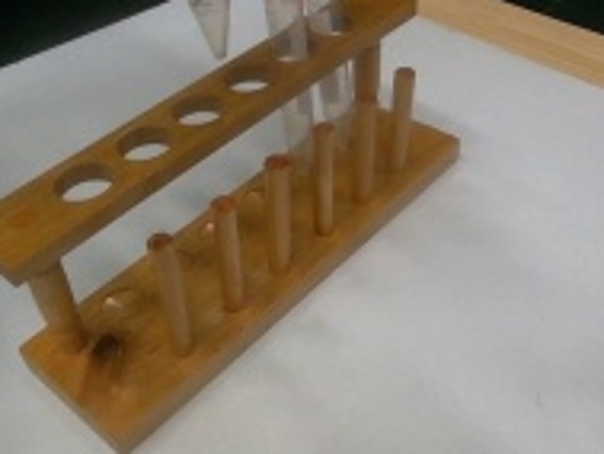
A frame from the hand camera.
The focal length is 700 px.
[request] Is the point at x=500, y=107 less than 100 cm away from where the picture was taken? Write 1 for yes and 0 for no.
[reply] 1
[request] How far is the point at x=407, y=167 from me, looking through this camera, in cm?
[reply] 36.5 cm
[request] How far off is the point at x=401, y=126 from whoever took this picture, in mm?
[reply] 341 mm
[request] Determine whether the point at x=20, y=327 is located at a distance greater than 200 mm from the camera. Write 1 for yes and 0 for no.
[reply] 1
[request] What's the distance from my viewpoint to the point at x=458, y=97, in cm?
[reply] 44.2 cm
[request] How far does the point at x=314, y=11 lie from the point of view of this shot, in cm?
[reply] 32.7 cm
